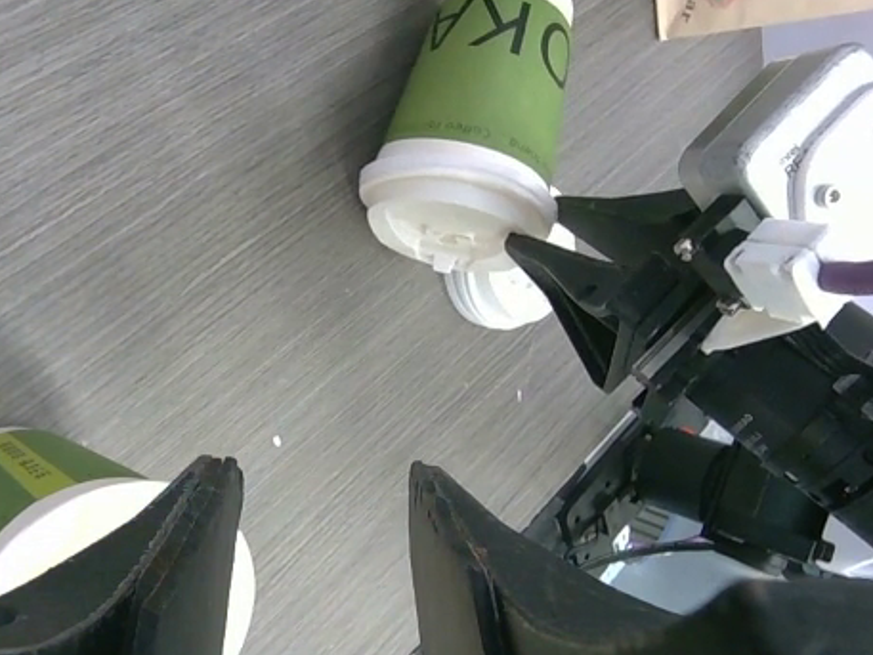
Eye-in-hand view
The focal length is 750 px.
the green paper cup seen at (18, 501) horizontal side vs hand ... Left.
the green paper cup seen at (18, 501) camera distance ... 0.20 meters.
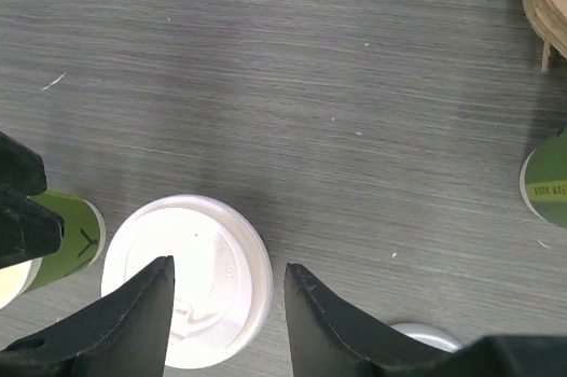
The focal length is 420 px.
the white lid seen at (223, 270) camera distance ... 0.20 meters.
